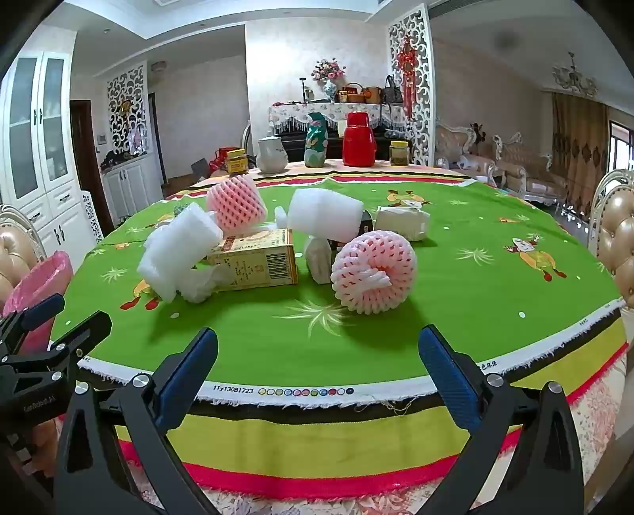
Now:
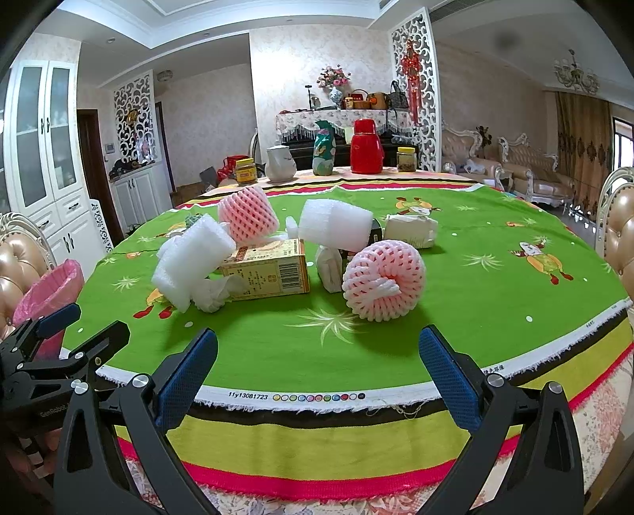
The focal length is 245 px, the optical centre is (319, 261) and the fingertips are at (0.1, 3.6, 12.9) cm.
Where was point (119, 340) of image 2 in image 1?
[101, 331]
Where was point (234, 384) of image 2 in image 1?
[219, 376]
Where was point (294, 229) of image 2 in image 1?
[283, 219]
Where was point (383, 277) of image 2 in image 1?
[373, 268]
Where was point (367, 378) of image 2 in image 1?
[355, 373]
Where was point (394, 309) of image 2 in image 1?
[384, 302]
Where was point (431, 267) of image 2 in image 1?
[422, 260]
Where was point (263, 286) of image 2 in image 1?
[250, 276]
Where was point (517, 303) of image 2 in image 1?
[510, 299]
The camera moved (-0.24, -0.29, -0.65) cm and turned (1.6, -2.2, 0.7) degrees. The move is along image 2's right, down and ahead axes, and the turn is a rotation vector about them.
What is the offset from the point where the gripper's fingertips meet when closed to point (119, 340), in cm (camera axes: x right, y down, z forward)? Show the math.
In image 1: (101, 331)
Lens distortion: too large to triangulate
Depth by eye: about 11.6 cm
Right of the camera: about -13.3 cm
Down from the camera: about 5.3 cm
Offset = (right, down, depth) - fingertips = (-13.3, 5.3, 11.6) - (0.1, 3.6, 12.9) = (-13.4, 1.7, -1.3) cm
Between the fingers? no
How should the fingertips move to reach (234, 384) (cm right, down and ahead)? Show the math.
In image 1: (219, 376)
Lens distortion: too large to triangulate
Depth by eye: about 17.9 cm
Right of the camera: about -7.2 cm
Down from the camera: about 10.3 cm
Offset = (right, down, depth) - fingertips = (-7.2, 10.3, 17.9) - (0.1, 3.6, 12.9) = (-7.3, 6.7, 5.0) cm
Between the fingers? no
